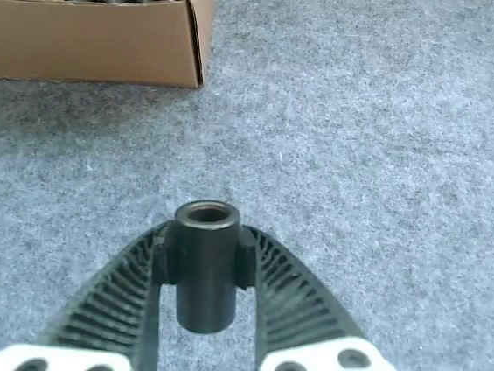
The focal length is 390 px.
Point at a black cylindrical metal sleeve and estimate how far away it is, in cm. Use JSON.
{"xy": [205, 227], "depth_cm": 10.8}
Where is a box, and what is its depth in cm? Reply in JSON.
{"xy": [26, 33], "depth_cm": 17.5}
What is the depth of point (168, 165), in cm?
20.5
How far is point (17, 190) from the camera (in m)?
0.202
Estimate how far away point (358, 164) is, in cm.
20.2
